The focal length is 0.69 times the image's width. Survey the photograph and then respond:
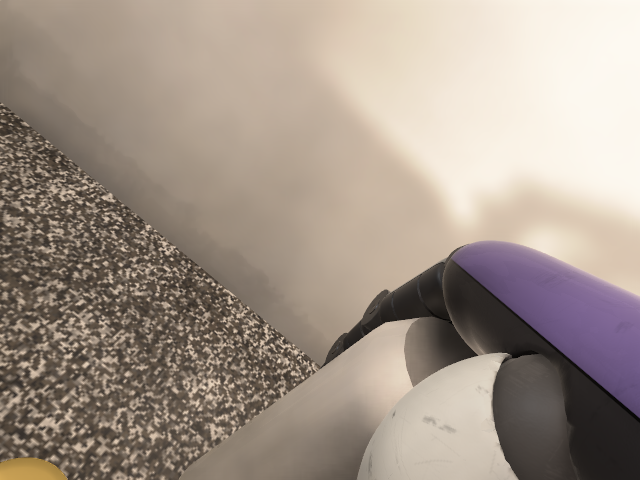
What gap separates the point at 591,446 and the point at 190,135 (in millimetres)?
590

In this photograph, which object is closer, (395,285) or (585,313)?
(585,313)

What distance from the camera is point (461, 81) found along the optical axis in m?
0.453

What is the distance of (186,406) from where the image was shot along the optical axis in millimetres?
469

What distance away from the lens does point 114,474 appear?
39.7cm

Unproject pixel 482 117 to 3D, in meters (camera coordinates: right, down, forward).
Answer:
(0.168, -0.127, 0.462)

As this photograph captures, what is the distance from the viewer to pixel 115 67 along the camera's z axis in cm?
59.3

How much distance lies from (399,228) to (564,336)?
1.468 ft

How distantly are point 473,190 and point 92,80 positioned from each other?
0.526 m

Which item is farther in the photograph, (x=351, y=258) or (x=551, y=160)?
(x=351, y=258)

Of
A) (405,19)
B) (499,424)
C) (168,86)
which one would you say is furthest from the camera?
(168,86)

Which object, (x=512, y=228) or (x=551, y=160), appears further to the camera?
(x=512, y=228)

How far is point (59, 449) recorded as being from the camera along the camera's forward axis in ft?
1.265

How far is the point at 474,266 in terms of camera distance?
17.7 cm

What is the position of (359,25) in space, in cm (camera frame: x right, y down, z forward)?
(4.1, -22.1, 46.1)

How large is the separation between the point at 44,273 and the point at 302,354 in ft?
1.041

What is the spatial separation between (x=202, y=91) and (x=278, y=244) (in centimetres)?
22.7

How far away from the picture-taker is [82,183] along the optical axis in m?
0.565

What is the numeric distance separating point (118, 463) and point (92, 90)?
0.487m

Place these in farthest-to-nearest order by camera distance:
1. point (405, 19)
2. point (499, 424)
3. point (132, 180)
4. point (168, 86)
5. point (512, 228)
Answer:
point (132, 180) > point (168, 86) > point (512, 228) > point (405, 19) > point (499, 424)

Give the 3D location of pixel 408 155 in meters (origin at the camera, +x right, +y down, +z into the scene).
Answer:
(0.101, -0.096, 0.510)

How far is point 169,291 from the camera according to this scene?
54.1 cm

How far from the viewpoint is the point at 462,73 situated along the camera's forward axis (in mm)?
449
